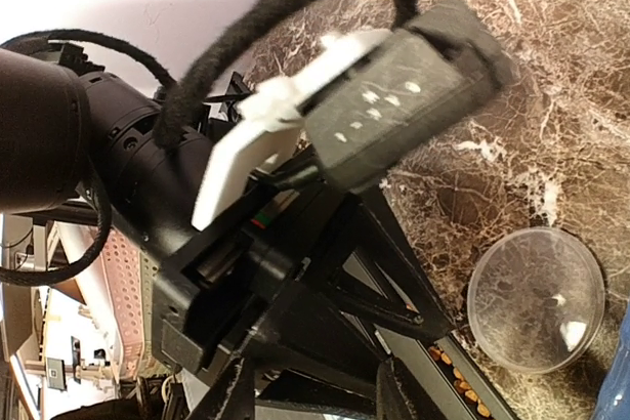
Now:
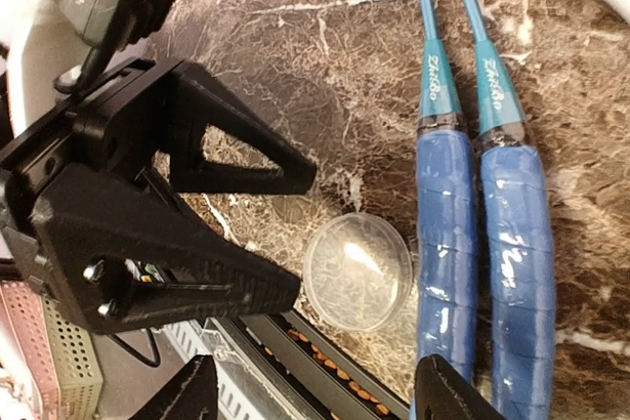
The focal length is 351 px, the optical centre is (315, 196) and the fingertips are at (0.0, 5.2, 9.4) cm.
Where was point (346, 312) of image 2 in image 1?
[510, 344]
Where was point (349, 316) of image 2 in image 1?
[514, 349]
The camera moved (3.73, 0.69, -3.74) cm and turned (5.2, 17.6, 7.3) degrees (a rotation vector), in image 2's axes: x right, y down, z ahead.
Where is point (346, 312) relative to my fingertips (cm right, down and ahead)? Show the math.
Same point in image 1: (510, 344)
Lens distortion: too large to triangulate
Depth ≈ 18.7 cm
Right of the camera ≈ 1.7 cm
Down from the camera ≈ 6.4 cm
From the fingertips = (right, down, depth) − fingertips = (1.7, 6.4, 18.7) − (0.0, 5.2, 9.4) = (1.7, 1.2, 9.3) cm
Would the fingertips close on that exact spot? no
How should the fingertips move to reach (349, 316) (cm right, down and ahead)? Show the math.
Same point in image 1: (514, 349)
Lens distortion: too large to triangulate
Depth ≈ 18.5 cm
Right of the camera ≈ 1.9 cm
Down from the camera ≈ 6.6 cm
From the fingertips = (right, down, depth) − fingertips = (1.9, 6.6, 18.5) − (0.0, 5.2, 9.4) = (1.9, 1.4, 9.1) cm
Would the fingertips close on that exact spot? no
